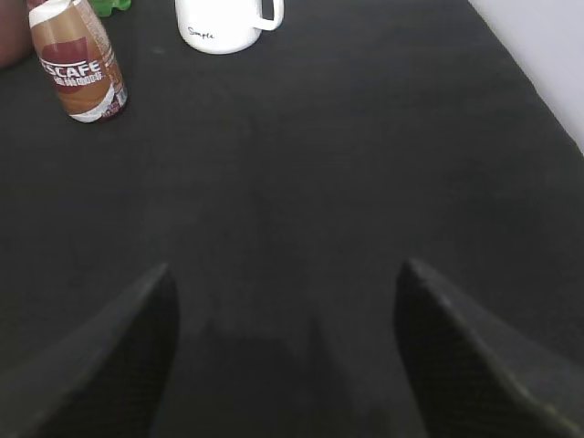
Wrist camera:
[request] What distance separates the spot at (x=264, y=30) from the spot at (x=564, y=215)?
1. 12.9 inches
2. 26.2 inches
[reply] 1
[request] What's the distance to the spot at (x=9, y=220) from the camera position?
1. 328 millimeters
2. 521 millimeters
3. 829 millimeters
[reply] 1
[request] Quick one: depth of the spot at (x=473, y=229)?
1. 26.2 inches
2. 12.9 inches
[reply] 2
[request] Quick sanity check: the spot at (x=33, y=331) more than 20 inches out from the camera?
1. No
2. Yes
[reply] 1
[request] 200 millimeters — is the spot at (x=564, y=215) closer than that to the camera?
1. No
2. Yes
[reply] 1
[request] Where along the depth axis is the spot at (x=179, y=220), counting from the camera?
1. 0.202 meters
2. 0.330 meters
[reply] 2
